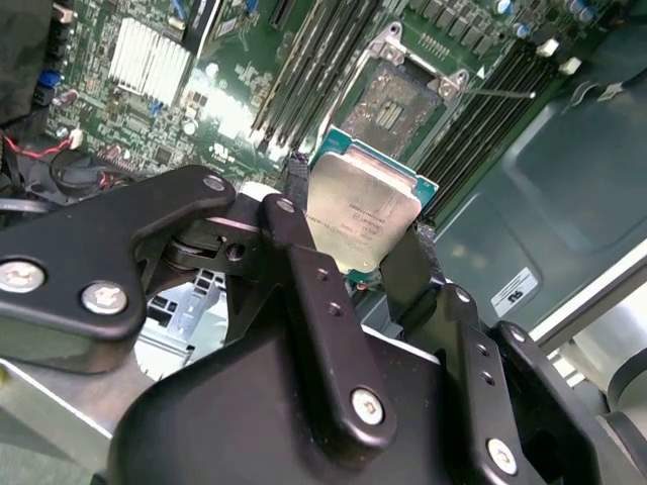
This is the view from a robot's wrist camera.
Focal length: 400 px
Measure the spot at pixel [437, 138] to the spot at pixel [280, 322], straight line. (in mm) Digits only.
251

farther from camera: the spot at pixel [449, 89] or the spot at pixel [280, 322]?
spot at pixel [449, 89]

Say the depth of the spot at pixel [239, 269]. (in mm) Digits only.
107

